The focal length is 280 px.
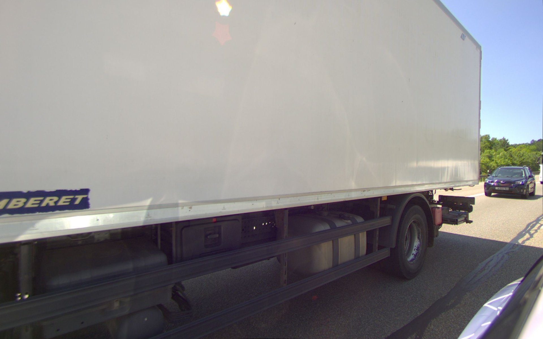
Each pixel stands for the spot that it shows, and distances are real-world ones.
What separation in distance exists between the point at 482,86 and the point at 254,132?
20.0 ft

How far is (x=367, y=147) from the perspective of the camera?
294 cm

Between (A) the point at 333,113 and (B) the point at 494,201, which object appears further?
(B) the point at 494,201

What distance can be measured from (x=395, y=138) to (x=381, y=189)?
641 mm

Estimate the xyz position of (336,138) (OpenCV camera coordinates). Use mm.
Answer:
(639, -246, 2619)

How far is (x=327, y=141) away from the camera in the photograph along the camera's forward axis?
2.54 metres

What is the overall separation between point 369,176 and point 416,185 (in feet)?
3.99

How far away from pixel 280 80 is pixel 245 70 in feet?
1.20

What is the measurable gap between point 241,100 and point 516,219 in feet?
34.1

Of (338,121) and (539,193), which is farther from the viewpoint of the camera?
(539,193)

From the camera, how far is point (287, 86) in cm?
205

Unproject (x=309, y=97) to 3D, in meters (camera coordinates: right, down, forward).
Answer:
(0.35, -0.56, 2.36)

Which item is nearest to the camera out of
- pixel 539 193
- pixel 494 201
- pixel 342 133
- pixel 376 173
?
pixel 342 133

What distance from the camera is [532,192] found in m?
16.5

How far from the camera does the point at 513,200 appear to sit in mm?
13294

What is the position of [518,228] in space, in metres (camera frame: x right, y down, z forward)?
(6.29, 1.51, 7.03)

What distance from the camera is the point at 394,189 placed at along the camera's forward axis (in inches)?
135

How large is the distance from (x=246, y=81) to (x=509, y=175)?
62.6 ft

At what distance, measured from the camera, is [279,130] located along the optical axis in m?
2.15

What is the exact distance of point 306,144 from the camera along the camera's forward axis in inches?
85.7

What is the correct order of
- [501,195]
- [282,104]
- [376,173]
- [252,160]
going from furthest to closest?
1. [501,195]
2. [376,173]
3. [282,104]
4. [252,160]

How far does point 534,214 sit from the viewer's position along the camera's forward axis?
9.37m

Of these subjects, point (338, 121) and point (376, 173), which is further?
point (376, 173)
